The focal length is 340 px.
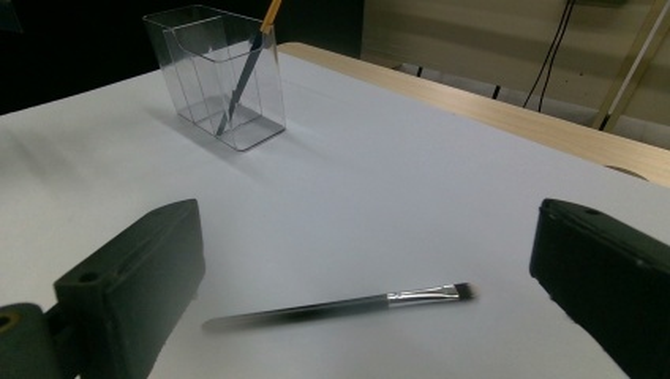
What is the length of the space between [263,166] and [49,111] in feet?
0.999

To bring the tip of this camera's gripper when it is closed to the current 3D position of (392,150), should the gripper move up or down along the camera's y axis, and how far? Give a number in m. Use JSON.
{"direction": "up", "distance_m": 0.041}

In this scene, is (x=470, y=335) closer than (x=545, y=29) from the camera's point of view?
Yes

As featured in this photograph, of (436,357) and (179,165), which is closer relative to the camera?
(436,357)

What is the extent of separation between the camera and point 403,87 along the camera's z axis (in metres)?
0.449

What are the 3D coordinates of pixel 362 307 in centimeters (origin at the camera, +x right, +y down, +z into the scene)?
(1.6, 6.7, 19.3)

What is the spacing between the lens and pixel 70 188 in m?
0.289

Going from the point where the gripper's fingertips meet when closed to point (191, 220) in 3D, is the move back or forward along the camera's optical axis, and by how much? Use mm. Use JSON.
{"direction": "back", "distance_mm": 36}

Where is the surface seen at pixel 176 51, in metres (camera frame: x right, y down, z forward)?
(-0.139, -0.121, 0.301)

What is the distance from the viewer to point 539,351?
17.0cm

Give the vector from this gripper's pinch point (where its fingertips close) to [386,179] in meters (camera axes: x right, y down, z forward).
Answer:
(0.034, -0.014, 0.169)

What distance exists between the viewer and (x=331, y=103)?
387 mm

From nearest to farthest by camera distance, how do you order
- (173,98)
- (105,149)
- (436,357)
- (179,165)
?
(436,357) → (179,165) → (105,149) → (173,98)

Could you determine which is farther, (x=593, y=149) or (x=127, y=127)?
(x=127, y=127)

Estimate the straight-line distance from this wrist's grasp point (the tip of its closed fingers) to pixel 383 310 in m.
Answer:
0.102

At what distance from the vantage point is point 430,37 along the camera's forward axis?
1447mm

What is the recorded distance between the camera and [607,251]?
0.211ft

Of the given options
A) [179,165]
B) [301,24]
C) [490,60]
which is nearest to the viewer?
[179,165]

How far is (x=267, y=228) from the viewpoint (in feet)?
0.801

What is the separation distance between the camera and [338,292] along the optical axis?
0.661ft

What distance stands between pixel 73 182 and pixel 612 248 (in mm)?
362

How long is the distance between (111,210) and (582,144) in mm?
427

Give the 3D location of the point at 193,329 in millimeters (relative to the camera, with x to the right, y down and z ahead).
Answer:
(-77, 77, 187)

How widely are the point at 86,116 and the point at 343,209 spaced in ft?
1.106

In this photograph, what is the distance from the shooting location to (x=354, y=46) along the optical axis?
4.128ft

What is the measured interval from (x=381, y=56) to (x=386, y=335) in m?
1.655

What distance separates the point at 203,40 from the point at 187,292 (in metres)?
0.301
